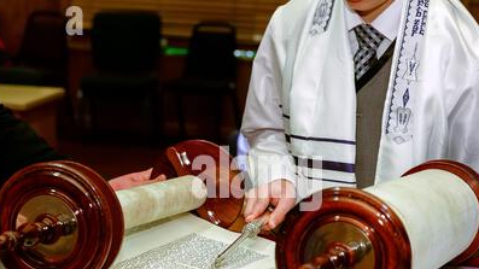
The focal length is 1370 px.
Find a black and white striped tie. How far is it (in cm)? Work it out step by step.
Position in the image: (366, 48)
Opposite edges: (357, 80), (369, 24)
Span in pixels = sqrt((369 - 357)**2 + (80 - 24)**2) = 57 px
True span ~ 14.8 cm
Depth = focal length * true span / span in pixels = 1370 * 14.8 / 57 = 355.7 cm
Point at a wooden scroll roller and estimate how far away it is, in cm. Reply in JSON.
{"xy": [95, 216], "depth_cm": 293.8}
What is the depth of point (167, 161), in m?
3.60
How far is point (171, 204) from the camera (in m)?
3.35
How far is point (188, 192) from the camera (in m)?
3.43
